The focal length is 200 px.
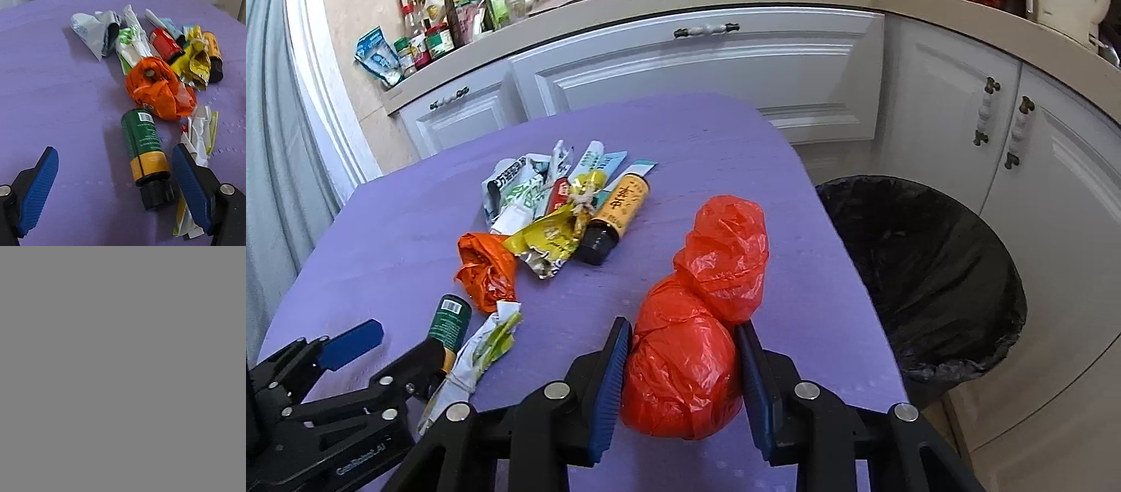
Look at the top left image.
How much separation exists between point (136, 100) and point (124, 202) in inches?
3.15

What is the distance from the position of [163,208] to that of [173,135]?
5.9 cm

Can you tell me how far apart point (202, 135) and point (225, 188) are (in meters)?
0.065

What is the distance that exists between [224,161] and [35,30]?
0.994ft

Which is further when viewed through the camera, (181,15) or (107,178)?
(181,15)

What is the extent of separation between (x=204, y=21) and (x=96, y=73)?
0.684 feet

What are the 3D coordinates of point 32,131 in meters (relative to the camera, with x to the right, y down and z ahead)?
(-0.077, 0.009, 0.160)

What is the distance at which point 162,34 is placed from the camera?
0.695ft

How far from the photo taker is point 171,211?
0.121 m

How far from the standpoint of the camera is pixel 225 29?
263mm

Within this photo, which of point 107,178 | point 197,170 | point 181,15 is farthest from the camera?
point 181,15

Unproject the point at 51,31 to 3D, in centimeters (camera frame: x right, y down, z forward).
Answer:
(-10.6, -13.4, 26.6)

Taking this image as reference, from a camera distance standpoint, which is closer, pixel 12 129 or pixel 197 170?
pixel 197 170

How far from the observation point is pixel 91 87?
0.623ft

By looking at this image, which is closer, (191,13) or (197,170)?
(197,170)

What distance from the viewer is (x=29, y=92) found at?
0.188m

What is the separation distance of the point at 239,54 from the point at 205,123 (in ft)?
0.491

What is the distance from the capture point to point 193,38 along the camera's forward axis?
190 mm

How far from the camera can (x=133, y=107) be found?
175mm

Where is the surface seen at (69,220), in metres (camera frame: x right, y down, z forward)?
(-0.034, 0.064, 0.119)

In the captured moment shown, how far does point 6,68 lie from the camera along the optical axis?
0.214 meters

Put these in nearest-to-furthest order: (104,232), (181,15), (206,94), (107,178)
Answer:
(104,232), (107,178), (206,94), (181,15)

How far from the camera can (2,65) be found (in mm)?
219
